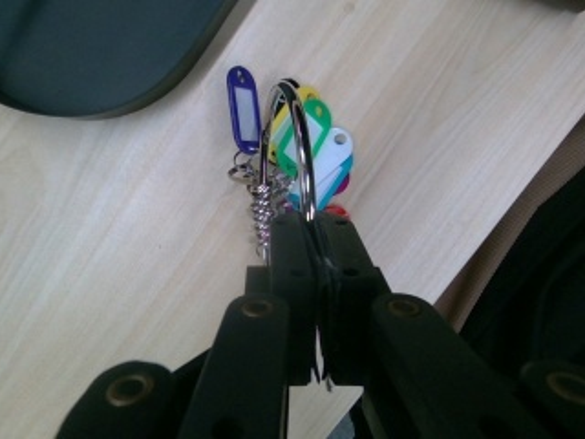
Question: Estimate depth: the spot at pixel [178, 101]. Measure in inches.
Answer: 8.6

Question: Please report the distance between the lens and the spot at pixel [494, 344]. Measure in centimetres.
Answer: 32.2

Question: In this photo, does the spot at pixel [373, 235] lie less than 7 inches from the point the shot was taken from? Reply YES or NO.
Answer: NO

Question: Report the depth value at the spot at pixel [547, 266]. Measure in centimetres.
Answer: 30.1

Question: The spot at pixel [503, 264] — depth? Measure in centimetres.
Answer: 31.3

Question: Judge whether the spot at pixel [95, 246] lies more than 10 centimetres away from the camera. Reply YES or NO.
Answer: YES

